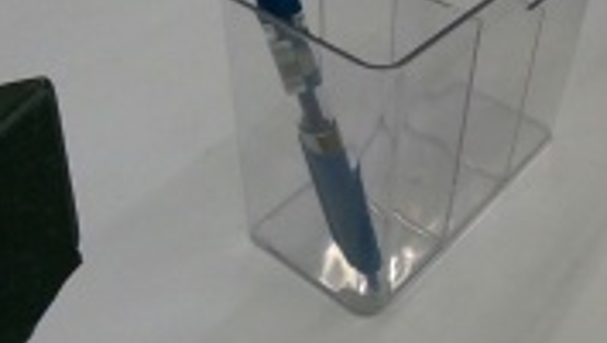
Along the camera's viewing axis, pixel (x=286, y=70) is 20.2 centimetres out.
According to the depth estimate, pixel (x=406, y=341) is 24.3 centimetres from the camera.
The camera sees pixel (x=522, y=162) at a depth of 29.4 centimetres.
